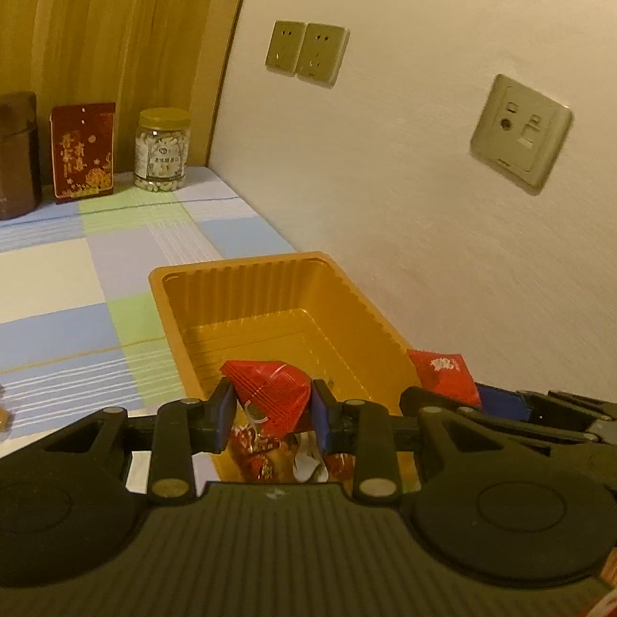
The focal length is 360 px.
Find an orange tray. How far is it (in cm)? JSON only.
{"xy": [284, 304], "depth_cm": 42.1}
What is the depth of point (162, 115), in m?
0.532
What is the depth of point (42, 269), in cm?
38.7
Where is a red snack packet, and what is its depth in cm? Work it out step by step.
Location: (272, 392)
Edges: (264, 437), (266, 361)
Size in the image = √((266 − 264)² + (437 − 361)²) = 76 px
Real size ≈ 3.2 cm
Depth = focal length × real size ÷ size in the image = 360 × 3.2 ÷ 76 = 15.2 cm
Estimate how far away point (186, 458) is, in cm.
7.2
